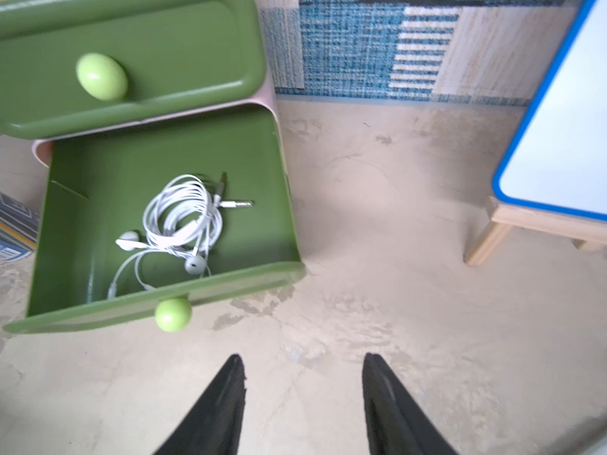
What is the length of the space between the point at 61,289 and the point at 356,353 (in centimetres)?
26.1

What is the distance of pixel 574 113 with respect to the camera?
17.2cm

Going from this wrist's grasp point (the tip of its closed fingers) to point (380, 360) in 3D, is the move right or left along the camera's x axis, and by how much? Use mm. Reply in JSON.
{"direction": "right", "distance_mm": 26}

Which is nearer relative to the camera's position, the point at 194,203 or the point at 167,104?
the point at 167,104

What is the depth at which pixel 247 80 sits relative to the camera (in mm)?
185

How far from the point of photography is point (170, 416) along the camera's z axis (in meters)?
0.24

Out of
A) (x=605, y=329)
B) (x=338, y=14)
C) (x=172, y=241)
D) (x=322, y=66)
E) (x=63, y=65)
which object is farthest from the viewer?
(x=322, y=66)

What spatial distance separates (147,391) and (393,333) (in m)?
0.25

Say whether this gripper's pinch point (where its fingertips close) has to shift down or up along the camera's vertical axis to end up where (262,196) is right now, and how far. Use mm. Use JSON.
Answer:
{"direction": "up", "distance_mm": 77}

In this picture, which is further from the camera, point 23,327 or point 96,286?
point 96,286

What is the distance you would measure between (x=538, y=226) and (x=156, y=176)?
35.3 centimetres

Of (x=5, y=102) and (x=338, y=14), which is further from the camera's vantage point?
(x=338, y=14)

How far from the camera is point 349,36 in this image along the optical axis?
1.222ft

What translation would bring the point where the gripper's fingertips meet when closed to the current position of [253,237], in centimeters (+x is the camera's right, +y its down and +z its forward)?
(-4.7, -4.1, 14.1)

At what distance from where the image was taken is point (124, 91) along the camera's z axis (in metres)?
0.17

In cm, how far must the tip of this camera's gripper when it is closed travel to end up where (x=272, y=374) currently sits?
18.0

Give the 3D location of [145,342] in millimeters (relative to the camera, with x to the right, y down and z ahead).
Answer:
(-169, 115, 275)

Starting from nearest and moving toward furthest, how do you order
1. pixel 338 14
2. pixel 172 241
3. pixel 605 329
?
pixel 172 241 < pixel 605 329 < pixel 338 14

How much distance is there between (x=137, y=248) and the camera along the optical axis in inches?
9.23

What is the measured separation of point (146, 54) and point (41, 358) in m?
0.32

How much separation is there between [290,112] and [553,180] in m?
0.34

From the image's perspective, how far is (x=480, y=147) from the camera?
1.157 ft

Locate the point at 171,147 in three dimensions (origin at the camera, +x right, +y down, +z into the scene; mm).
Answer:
(-140, -79, 271)

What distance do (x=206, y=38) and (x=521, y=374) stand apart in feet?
1.18

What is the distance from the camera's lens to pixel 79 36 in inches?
5.78

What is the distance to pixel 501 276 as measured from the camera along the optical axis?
27.5 centimetres

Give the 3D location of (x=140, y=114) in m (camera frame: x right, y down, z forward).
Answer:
(-0.122, -0.079, 0.191)
